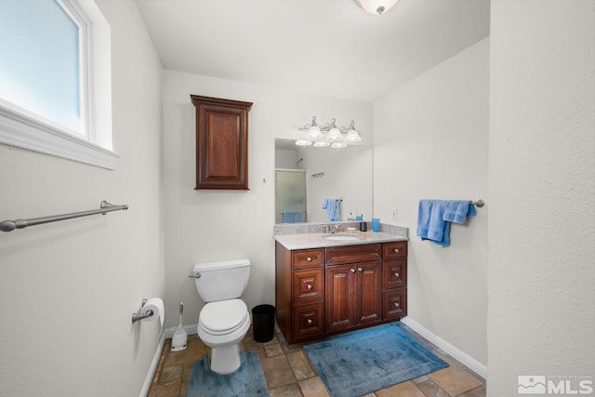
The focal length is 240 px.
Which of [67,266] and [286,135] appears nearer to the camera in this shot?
[67,266]

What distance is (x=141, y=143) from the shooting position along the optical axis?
1.59 meters

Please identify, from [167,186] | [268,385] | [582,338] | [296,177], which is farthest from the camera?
[296,177]

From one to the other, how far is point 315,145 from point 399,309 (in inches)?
77.1

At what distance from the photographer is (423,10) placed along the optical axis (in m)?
1.52

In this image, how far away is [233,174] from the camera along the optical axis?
229 centimetres

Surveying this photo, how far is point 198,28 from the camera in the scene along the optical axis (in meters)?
1.70

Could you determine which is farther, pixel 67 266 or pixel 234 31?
pixel 234 31

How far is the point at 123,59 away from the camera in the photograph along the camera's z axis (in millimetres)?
1281

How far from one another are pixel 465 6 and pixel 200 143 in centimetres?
219

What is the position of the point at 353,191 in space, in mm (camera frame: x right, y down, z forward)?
(689, -91, 2895)

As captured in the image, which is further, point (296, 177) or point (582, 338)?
point (296, 177)

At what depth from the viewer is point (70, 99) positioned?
3.23ft

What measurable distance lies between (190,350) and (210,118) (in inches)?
81.4

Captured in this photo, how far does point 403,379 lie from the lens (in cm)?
171

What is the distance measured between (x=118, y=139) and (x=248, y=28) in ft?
3.85

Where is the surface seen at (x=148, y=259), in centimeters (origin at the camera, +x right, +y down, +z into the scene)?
(-107, 44, 169)

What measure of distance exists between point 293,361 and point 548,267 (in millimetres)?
1903

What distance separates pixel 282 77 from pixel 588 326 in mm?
2488

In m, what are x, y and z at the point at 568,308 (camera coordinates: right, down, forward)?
(0.52, 0.21, 0.45)

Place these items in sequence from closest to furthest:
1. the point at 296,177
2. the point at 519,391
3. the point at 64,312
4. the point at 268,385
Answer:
the point at 519,391
the point at 64,312
the point at 268,385
the point at 296,177

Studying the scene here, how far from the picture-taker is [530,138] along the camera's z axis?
1.69 feet

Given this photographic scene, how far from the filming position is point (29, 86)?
2.49 feet
